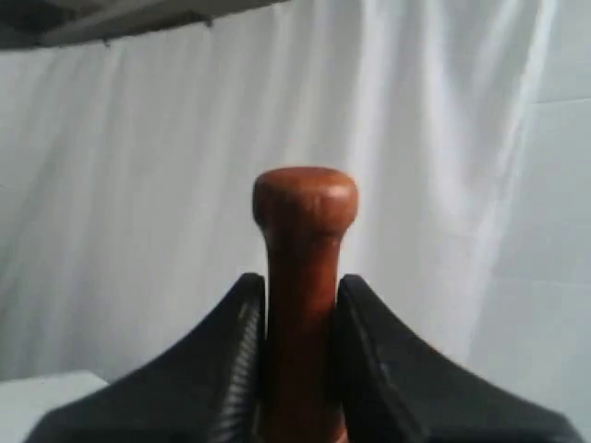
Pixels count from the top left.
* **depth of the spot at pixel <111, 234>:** 1066 millimeters.
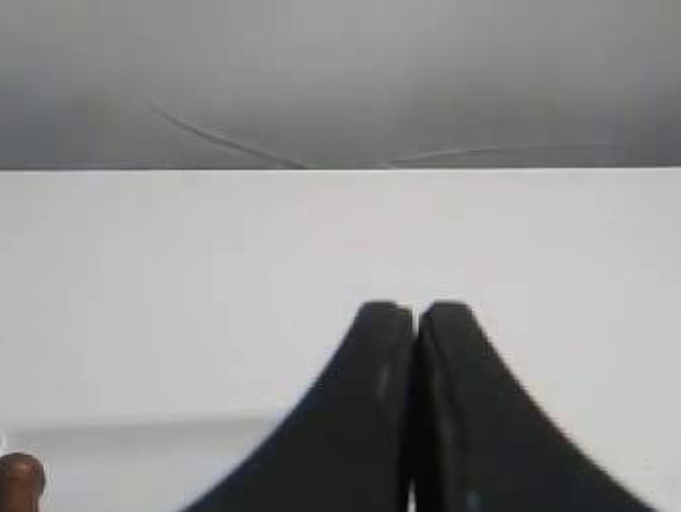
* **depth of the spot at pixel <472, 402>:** 92 millimeters.
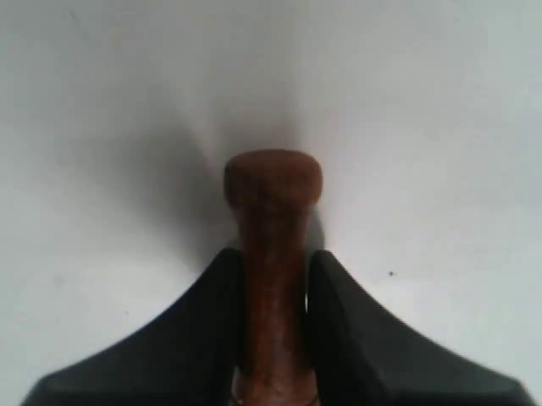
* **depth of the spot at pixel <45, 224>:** 106 millimeters.
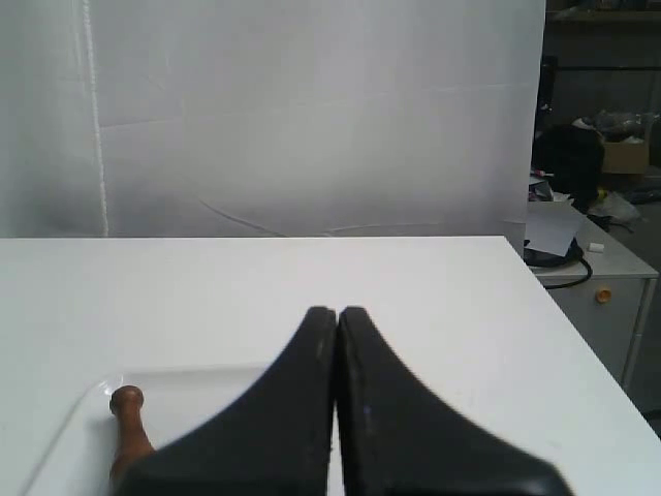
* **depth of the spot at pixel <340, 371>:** 101 millimeters.
